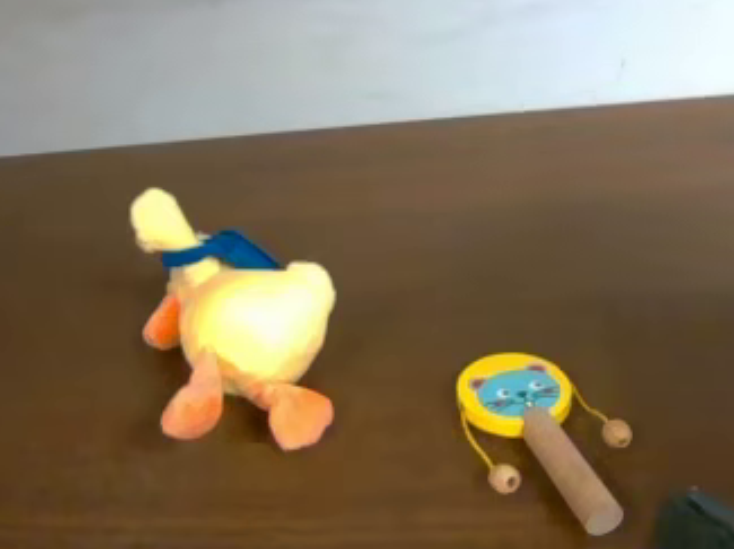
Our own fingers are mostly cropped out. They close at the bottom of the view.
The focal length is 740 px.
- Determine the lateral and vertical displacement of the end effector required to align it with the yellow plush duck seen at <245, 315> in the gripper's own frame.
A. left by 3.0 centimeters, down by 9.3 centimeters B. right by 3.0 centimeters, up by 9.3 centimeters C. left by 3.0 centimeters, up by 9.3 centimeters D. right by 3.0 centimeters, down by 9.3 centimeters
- A
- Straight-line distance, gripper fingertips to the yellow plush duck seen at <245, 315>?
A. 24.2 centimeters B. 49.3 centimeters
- A
